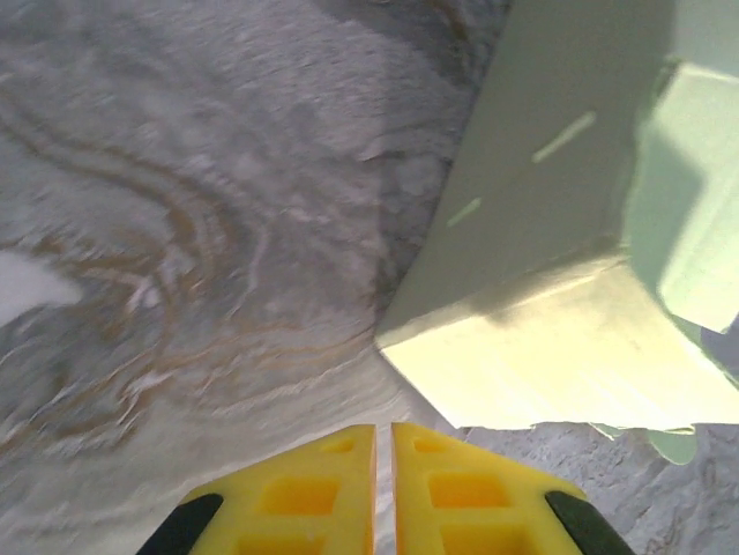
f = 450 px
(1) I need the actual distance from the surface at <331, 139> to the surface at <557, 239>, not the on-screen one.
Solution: 103mm
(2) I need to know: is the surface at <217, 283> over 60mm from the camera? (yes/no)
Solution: Yes
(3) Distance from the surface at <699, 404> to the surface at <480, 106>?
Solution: 150mm
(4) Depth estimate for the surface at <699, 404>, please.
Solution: 75mm
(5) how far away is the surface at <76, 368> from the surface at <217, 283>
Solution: 40mm
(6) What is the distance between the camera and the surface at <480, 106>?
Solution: 192mm
